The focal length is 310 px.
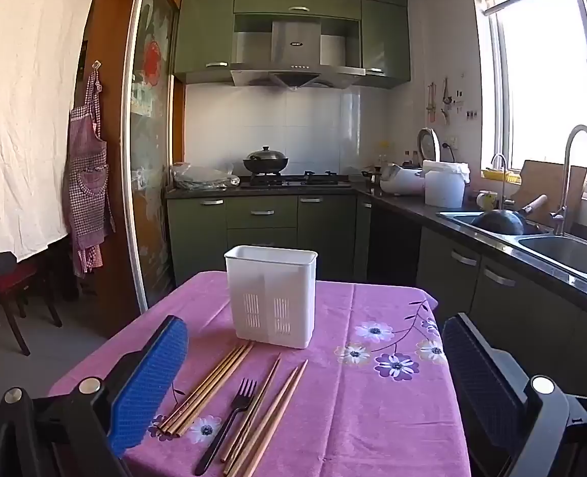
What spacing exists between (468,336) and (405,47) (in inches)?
99.46

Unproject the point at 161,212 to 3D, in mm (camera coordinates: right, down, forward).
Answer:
(-862, -165, 1912)

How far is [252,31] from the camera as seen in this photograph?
7.009 ft

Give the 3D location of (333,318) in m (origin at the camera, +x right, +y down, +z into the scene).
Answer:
(0.079, 0.160, 0.608)

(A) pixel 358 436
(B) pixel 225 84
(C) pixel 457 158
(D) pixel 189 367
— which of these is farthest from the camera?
(B) pixel 225 84

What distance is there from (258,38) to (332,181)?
1.349 metres

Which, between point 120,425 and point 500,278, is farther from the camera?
point 500,278

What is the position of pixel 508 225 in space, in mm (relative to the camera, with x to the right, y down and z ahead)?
(781, -44, 951)

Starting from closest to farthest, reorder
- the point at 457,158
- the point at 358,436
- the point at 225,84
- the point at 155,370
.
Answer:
the point at 155,370 < the point at 358,436 < the point at 457,158 < the point at 225,84

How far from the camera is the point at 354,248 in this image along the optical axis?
7.114 feet

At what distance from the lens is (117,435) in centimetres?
6.5

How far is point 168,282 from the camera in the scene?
202.2 centimetres

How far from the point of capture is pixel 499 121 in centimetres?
142.4

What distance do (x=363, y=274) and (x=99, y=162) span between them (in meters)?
1.690

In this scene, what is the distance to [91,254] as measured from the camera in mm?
1349

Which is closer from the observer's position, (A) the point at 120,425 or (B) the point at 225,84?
(A) the point at 120,425

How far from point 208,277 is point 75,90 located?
4.291 feet

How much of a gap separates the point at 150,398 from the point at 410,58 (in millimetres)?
2560

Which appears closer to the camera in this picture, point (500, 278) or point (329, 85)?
point (500, 278)

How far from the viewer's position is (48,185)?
1067 millimetres

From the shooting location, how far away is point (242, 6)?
1.767 m

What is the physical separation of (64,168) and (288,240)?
145.5 cm

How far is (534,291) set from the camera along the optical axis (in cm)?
59.4
